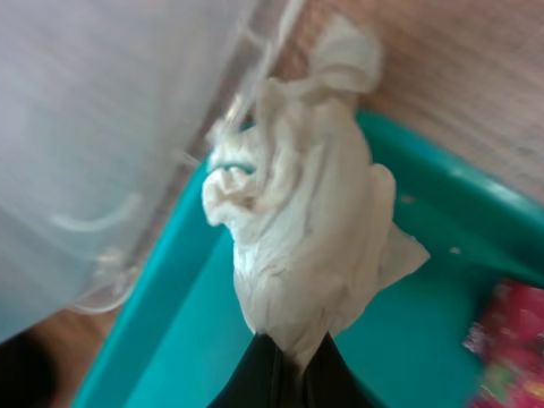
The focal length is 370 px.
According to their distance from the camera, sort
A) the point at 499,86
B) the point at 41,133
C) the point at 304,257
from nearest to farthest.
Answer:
the point at 304,257 < the point at 499,86 < the point at 41,133

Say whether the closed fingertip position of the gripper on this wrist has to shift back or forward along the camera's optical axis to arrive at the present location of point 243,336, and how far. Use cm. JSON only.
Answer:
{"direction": "forward", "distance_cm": 4.0}

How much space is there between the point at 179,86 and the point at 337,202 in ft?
0.270

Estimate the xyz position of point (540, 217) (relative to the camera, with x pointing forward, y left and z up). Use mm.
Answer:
(90, -69, -3)

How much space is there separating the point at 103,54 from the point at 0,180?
2.85 inches

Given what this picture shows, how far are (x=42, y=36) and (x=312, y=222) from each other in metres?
0.139

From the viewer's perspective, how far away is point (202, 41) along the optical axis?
12.9 cm

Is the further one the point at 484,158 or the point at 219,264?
the point at 219,264

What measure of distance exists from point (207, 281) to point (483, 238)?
0.094 metres

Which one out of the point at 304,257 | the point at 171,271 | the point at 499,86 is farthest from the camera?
the point at 171,271

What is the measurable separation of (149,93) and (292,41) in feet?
0.183

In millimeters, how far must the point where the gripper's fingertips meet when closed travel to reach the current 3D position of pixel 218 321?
51

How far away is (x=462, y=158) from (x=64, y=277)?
159mm

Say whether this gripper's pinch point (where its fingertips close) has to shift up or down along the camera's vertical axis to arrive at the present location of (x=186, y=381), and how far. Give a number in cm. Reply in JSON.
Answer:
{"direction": "down", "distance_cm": 3.5}

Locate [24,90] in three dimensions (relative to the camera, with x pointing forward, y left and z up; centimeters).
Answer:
(15.4, 10.0, 4.6)

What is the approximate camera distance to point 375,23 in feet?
0.371

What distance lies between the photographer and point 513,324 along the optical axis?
8.8 centimetres

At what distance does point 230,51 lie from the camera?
12.7 centimetres

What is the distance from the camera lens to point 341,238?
0.261 feet

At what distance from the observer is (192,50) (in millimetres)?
131

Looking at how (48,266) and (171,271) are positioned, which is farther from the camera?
(48,266)

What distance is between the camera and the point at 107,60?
0.141m

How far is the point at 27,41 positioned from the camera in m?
0.151

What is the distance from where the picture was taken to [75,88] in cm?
14.6

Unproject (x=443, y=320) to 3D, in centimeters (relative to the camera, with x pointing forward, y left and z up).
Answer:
(11.3, -5.5, -3.7)

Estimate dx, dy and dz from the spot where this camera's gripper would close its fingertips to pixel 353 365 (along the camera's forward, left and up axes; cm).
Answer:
(2.9, -2.3, -2.1)
